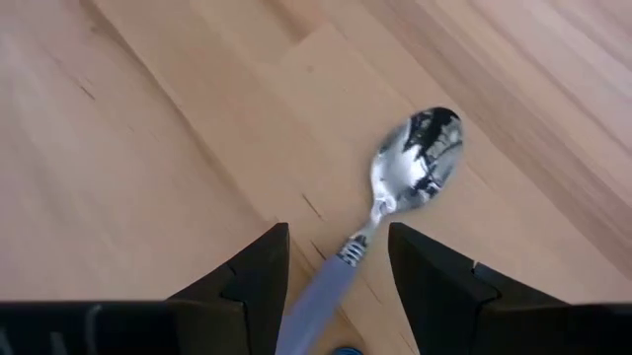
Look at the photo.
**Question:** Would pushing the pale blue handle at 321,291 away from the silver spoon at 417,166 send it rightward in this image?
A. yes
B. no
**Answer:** B

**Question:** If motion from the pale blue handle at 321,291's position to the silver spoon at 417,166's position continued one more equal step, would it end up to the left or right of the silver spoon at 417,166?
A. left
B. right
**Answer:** B

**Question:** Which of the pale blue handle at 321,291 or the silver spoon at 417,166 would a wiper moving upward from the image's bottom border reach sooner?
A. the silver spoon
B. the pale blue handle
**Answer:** B

